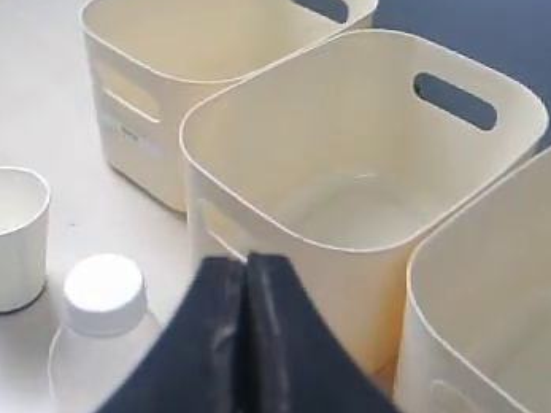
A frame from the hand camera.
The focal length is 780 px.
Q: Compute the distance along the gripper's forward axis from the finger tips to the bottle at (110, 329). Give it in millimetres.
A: The bottle at (110, 329): 209 millimetres.
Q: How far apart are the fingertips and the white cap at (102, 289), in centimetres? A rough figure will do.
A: Close to 27 centimetres.
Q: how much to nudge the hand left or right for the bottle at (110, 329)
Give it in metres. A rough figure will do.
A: From here, 0.06 metres to the left.
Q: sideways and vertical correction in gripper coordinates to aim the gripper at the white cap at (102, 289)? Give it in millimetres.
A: It's 68 millimetres to the left and 145 millimetres down.
